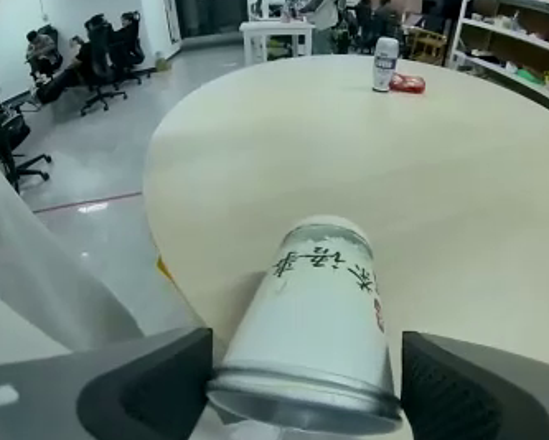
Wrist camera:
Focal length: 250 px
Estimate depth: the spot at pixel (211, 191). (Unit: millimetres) 235 mm
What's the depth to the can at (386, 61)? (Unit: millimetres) 370 mm
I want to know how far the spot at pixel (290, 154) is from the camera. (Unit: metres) 0.273 m
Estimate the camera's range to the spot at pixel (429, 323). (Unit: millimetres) 131 mm
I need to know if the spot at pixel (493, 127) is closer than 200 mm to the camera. No
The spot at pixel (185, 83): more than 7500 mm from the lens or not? No
